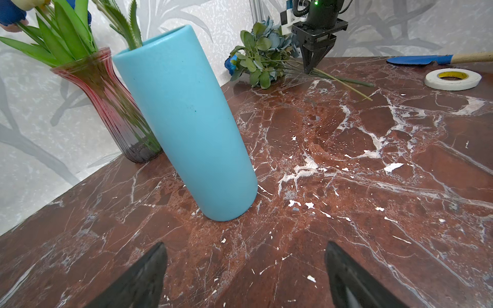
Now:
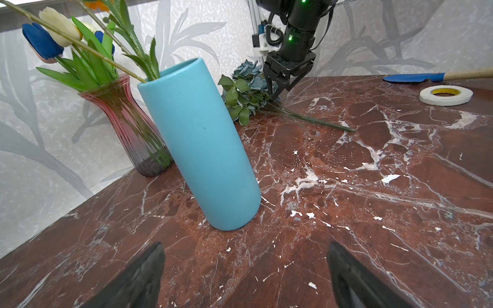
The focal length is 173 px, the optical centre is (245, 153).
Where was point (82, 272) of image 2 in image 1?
[69, 264]
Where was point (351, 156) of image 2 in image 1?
[352, 143]
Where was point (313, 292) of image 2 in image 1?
[312, 285]
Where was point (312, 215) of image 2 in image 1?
[311, 205]
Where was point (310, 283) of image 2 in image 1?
[308, 276]
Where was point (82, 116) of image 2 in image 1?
[59, 96]
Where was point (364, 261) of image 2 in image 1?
[365, 254]
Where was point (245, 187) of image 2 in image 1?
[242, 176]
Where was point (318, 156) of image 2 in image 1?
[317, 143]
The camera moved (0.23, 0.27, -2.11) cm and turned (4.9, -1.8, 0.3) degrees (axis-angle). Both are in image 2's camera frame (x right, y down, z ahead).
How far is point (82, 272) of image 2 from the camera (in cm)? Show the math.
Same point in image 1: (69, 264)
Lens distortion: small, but non-square pixels can throw off triangulation
Depth by eye ≈ 28.9 cm
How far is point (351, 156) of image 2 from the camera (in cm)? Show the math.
Same point in image 1: (352, 143)
Lens distortion: small
Without the rotation = (352, 143) rotated by (-4.9, 1.8, -0.3) degrees = (359, 157)
Disparity in x = 359 − 351 = 8 px, too small to triangulate
Depth by eye ≈ 31.6 cm
